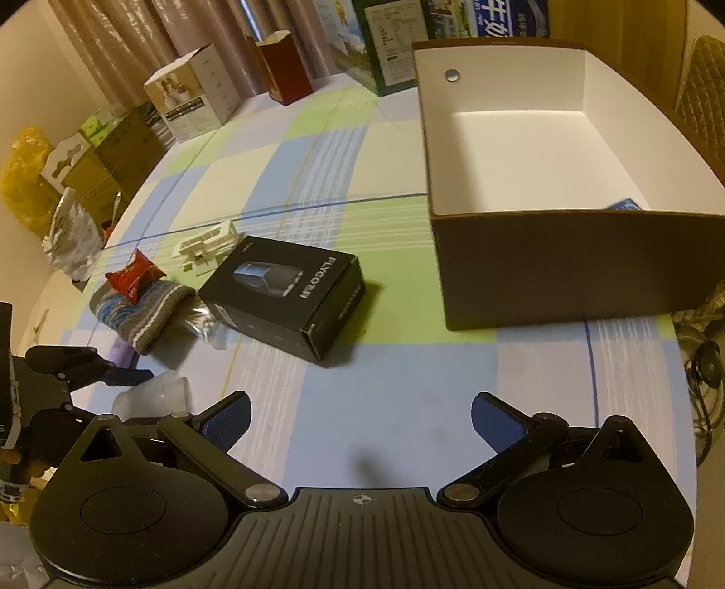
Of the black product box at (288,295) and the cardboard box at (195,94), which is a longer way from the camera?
That's the cardboard box.
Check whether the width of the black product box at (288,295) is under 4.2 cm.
No
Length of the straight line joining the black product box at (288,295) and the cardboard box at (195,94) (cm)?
roughly 59.3 cm
